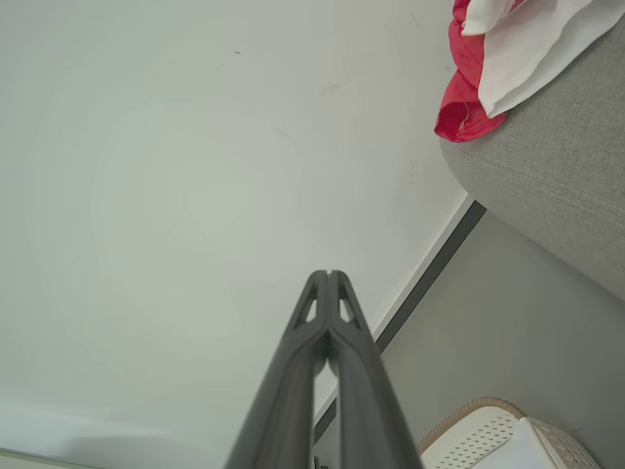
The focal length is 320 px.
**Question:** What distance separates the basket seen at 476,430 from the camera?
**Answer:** I'd estimate 16.5 in.

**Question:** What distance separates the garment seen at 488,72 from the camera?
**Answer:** I'd estimate 10.5 in.

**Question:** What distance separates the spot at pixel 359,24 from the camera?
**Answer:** I'd estimate 21.7 in.

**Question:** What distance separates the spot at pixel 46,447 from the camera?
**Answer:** I'd estimate 37.0 in.

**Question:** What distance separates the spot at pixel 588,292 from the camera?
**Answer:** I'd estimate 17.7 in.

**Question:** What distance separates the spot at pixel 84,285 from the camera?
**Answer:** I'd estimate 28.2 in.

